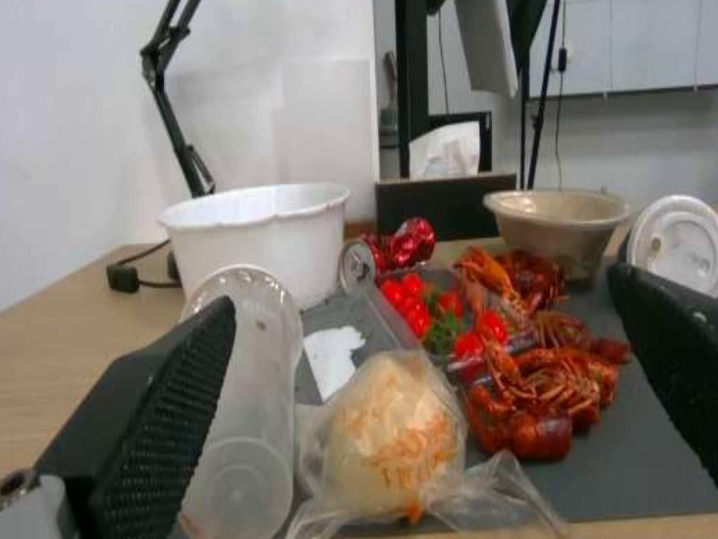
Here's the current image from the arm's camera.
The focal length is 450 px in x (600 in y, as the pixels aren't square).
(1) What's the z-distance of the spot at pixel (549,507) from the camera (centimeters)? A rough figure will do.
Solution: About 24 centimeters
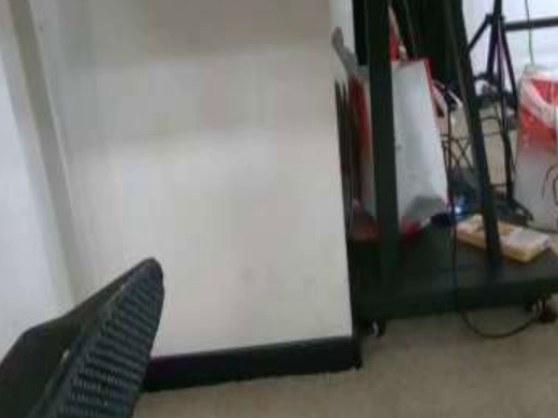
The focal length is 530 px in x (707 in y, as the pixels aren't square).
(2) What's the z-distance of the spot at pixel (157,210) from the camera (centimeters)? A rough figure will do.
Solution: About 91 centimeters
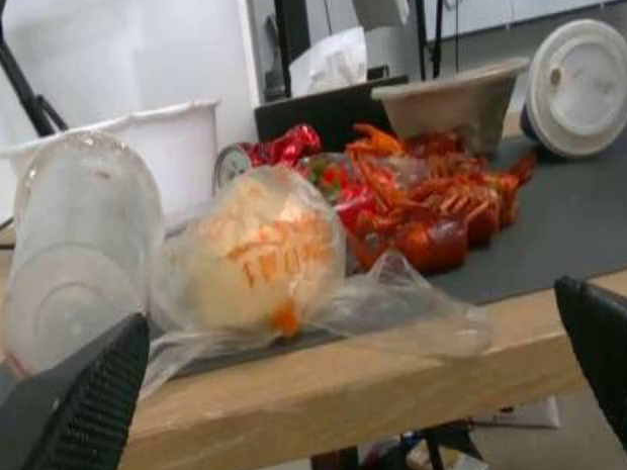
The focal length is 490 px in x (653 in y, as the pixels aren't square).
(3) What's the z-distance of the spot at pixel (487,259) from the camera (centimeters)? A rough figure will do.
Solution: About 27 centimeters
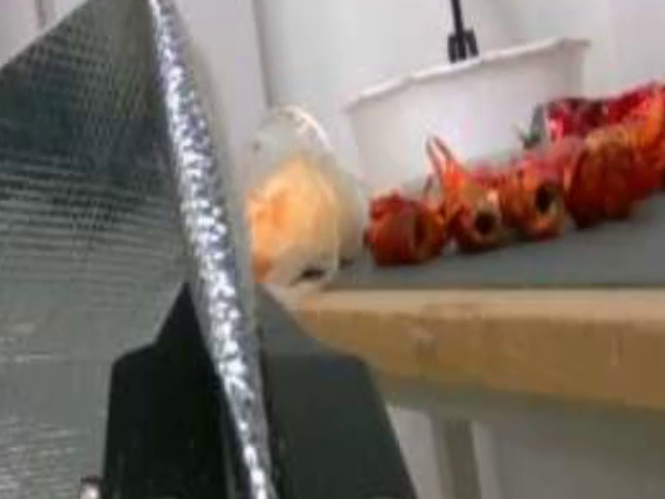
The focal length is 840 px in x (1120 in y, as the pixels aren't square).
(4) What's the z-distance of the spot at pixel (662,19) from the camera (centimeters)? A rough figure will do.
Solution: About 97 centimeters
